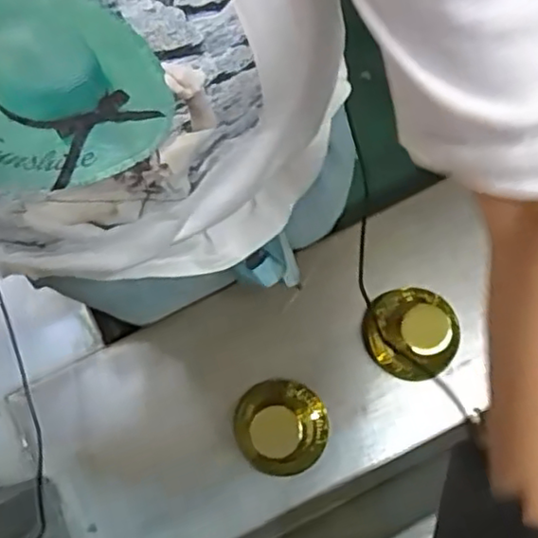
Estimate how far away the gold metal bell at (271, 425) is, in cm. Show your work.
Edges: (281, 378), (281, 476)
Real span ≈ 10.4 cm
Apparent span = 476 − 378 = 98 px
Focal length ≈ 630 px
Depth = focal length × real span / apparent span = 630 × 10.4 / 98 = 66.9 cm
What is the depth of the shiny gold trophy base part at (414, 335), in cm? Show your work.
Edges: (361, 334), (460, 334)
Real span ≈ 10.6 cm
Apparent span = 460 − 361 = 99 px
Depth = focal length × real span / apparent span = 630 × 10.6 / 99 = 67.5 cm
